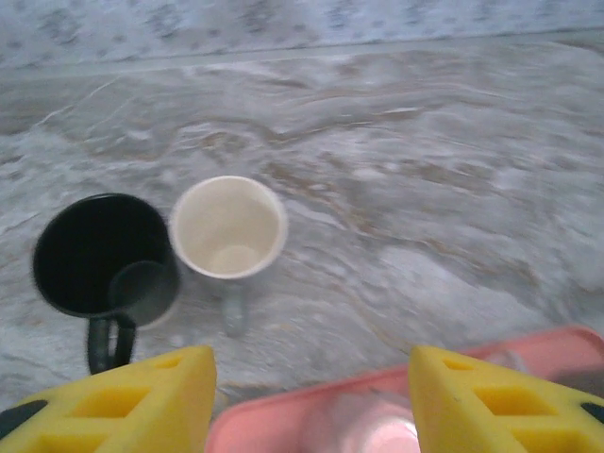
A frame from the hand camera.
the black mug at (99, 256) camera distance = 29.0 centimeters.
Euclidean distance point (4, 168) to the black mug at (99, 256) = 19.0 centimeters.
point (368, 241) range from camera = 38.4 centimeters.
range delta point (564, 85) minus point (162, 243) = 25.5 centimeters.
nearer of point (57, 21) and point (68, 353) = Point (68, 353).
